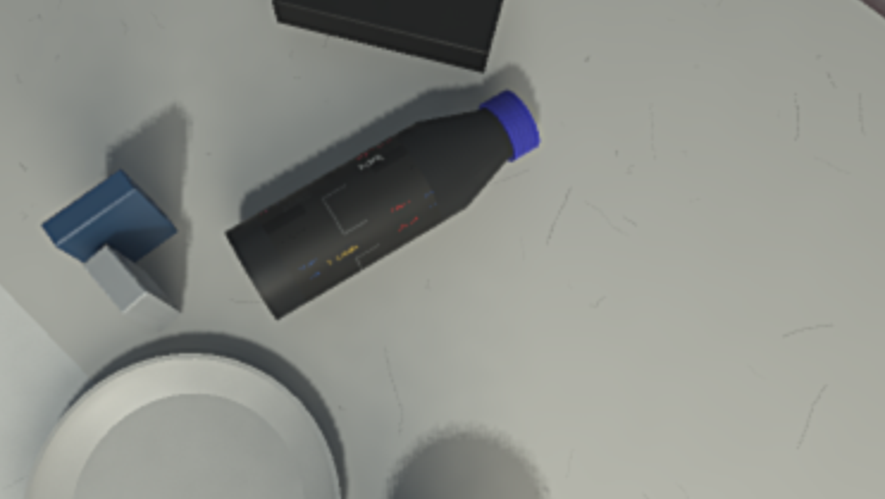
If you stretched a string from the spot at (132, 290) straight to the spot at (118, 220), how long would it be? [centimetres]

3

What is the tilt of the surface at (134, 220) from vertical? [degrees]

0

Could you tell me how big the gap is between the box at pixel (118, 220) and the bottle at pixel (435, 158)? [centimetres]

3

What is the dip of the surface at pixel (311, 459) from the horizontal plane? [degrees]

36

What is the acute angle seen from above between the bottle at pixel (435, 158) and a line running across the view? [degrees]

32

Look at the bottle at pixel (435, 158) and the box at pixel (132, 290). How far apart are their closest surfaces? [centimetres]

4

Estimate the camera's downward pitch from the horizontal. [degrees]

76

